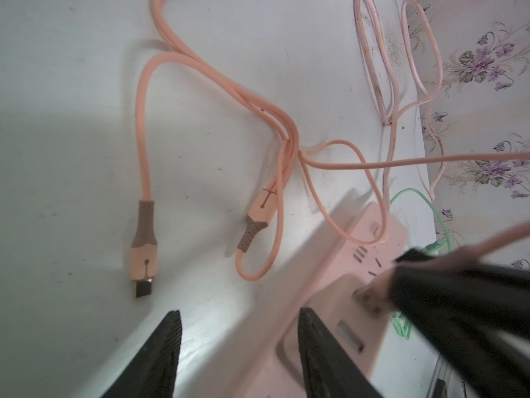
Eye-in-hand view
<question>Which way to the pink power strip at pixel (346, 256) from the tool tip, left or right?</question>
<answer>right</answer>
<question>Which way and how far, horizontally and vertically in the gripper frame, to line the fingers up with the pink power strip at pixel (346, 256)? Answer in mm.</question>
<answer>80mm to the right / 33mm down</answer>
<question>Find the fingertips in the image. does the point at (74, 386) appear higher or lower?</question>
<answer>lower</answer>
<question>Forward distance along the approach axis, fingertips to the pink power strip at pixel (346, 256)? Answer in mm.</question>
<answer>72mm</answer>
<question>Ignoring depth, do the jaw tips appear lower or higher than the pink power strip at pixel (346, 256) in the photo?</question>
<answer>lower</answer>
